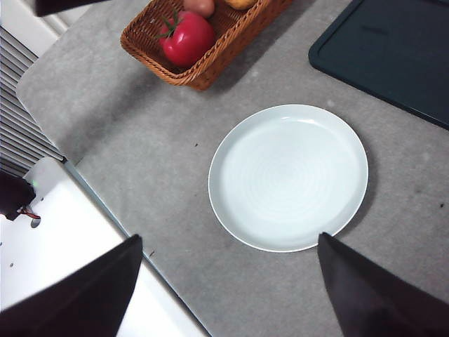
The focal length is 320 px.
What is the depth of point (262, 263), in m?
0.35
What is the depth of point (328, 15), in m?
0.46
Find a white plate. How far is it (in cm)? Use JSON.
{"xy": [288, 176], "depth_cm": 37.9}
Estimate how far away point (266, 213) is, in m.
0.37
